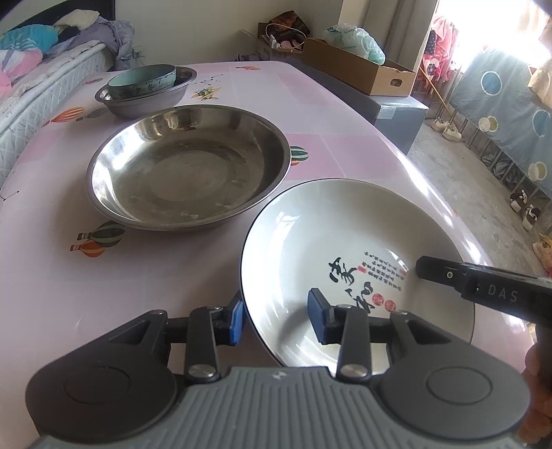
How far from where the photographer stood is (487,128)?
1451 mm

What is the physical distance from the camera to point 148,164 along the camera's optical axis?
24.5cm

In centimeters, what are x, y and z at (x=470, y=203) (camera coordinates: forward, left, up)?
(118.5, -111.6, 18.9)

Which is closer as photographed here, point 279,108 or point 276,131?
point 276,131

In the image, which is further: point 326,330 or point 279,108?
point 279,108

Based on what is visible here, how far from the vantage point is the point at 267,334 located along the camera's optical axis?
13.7cm

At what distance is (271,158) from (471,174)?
186.5 centimetres

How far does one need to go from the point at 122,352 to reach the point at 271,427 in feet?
0.159

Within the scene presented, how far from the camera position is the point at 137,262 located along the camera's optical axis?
18.0cm

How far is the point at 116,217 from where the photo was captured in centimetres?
15.9

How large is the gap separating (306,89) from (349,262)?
0.411 metres

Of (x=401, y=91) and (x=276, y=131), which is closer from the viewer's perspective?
(x=276, y=131)

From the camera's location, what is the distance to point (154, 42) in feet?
4.155

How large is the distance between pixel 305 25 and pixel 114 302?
1894 mm

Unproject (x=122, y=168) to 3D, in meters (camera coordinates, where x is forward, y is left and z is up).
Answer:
(0.224, 0.159, 0.070)

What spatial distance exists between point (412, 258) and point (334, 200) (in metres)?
0.085

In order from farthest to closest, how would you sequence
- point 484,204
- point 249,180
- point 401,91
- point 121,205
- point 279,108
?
1. point 484,204
2. point 401,91
3. point 279,108
4. point 249,180
5. point 121,205

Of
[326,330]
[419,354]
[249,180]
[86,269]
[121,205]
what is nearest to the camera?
[419,354]

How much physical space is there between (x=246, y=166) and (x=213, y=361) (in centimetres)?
22.0

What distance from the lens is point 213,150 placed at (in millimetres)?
273

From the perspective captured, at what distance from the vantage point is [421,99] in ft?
6.339

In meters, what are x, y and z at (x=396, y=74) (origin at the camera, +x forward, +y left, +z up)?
(0.720, -0.424, 0.581)

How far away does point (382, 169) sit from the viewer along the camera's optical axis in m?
0.305
